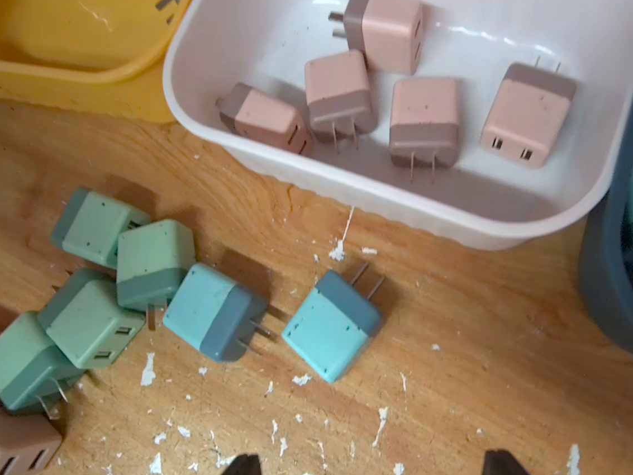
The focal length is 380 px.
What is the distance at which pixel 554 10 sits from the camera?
0.214 m

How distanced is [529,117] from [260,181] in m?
0.177

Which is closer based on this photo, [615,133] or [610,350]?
[615,133]

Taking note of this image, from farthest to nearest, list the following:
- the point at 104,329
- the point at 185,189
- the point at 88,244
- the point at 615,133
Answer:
the point at 185,189 > the point at 88,244 > the point at 104,329 > the point at 615,133

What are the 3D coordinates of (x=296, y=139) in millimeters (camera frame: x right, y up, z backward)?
(-10, 57, -245)

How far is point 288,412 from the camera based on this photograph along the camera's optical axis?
223 mm

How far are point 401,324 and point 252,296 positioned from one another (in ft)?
0.294

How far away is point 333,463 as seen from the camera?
0.207 m

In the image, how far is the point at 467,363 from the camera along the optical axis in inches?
7.93

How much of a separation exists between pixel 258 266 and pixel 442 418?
14.4 cm

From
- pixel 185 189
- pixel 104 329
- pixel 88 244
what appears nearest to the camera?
pixel 104 329

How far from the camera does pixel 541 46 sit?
0.234m

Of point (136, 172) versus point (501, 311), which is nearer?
point (501, 311)

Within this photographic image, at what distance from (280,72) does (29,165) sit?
0.696 ft

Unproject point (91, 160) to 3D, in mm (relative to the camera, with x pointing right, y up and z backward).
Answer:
(-168, 54, -321)

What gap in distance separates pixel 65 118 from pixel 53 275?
122 millimetres

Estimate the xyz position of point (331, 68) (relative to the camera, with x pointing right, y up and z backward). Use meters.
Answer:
(0.011, 0.101, -0.249)

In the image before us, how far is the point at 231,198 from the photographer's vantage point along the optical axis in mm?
277

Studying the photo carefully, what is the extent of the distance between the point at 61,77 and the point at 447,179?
0.788ft

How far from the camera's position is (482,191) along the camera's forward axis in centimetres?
22.5

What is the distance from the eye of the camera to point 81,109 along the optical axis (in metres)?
0.321

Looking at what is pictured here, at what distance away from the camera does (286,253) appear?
254mm

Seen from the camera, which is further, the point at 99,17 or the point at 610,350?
the point at 99,17
